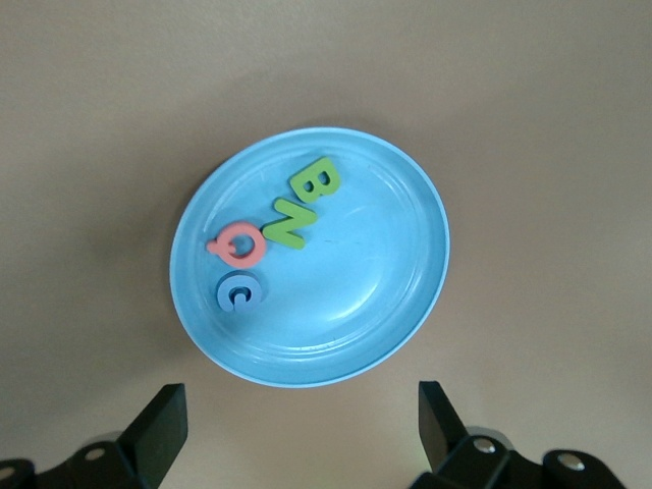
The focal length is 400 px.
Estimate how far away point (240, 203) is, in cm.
25.5
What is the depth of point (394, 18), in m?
0.245
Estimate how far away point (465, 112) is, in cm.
28.0
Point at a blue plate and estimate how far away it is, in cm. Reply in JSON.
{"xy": [347, 297], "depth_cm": 31.0}
